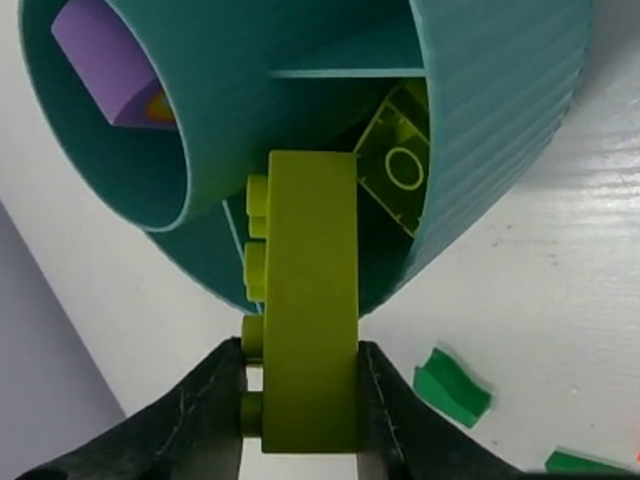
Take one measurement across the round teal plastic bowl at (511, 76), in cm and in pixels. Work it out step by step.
Physical span ≈ 13.4 cm
Opposite edges: (37, 93), (572, 93)
Span in pixels = 572 - 37 = 535 px
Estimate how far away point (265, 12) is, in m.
0.138
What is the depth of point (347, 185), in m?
0.142
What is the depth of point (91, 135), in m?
0.172
